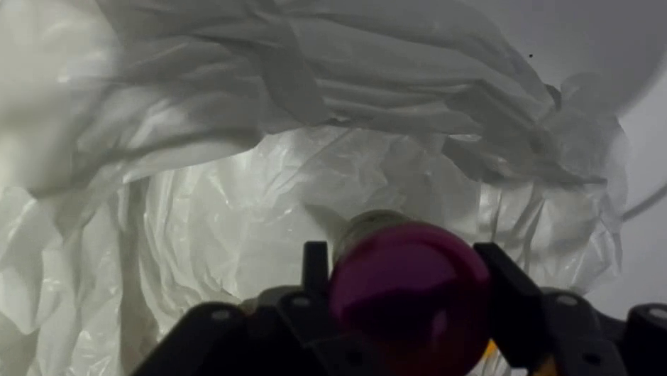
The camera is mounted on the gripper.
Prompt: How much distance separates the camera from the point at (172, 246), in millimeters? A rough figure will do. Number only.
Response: 250

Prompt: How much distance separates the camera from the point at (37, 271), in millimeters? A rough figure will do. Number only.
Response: 197

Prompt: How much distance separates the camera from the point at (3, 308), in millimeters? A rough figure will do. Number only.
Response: 195

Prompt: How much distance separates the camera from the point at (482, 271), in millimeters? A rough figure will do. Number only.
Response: 152

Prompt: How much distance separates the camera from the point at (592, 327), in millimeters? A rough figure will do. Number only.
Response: 115

